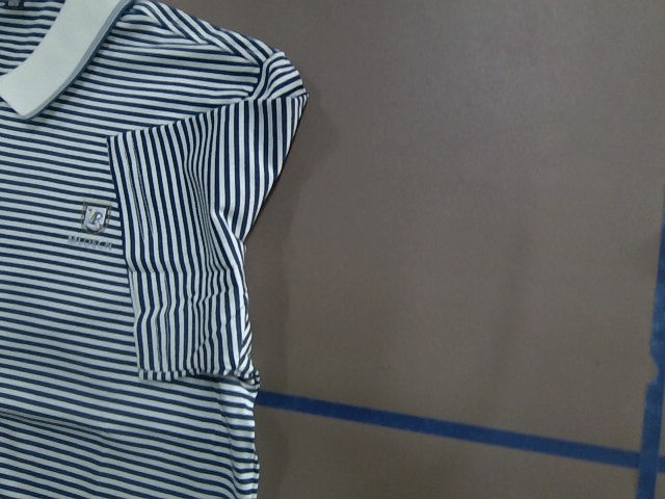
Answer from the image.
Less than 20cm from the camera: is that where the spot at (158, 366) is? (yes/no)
No
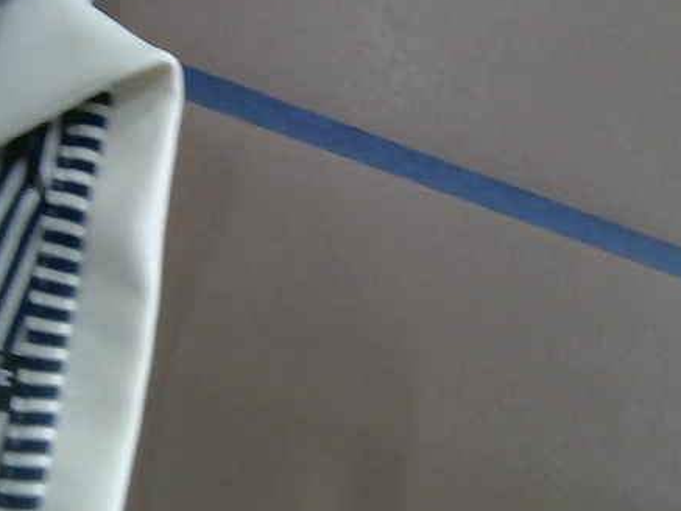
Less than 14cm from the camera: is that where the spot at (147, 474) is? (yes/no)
No
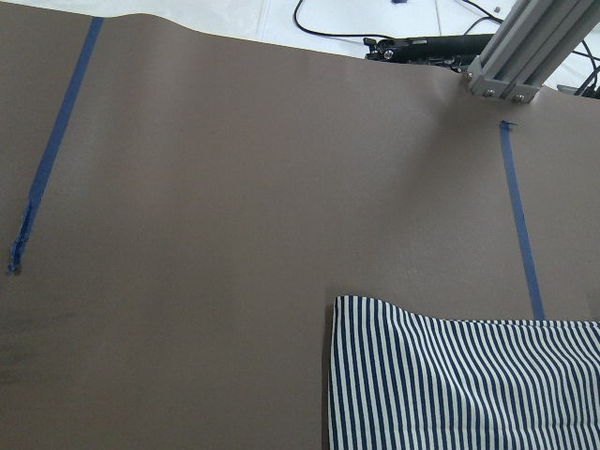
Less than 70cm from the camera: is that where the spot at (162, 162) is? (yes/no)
Yes
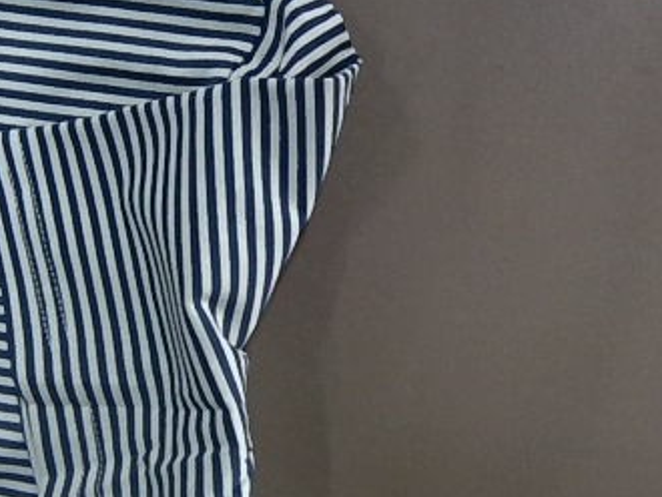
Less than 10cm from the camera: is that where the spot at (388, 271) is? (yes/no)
No
